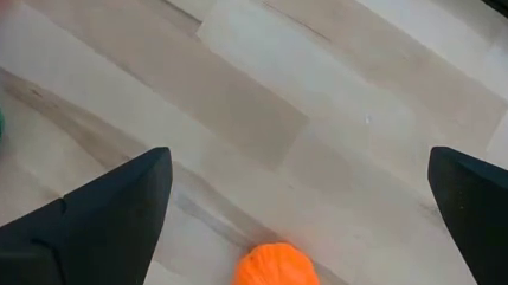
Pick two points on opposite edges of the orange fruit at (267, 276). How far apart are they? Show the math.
Physical span: about 4.9 cm
Opposite edges: (233, 276), (319, 276)
Span in pixels = 319 - 233 = 86 px
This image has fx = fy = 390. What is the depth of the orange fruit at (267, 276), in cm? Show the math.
Depth = focal length * physical span / span in pixels = 390 * 4.9 / 86 = 22.2 cm
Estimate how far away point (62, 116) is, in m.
0.25
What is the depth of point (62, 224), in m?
0.06
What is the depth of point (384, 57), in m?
0.27
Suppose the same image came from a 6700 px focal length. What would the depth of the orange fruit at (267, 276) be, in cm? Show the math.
Depth = focal length * physical span / span in pixels = 6700 * 4.9 / 86 = 381.7 cm
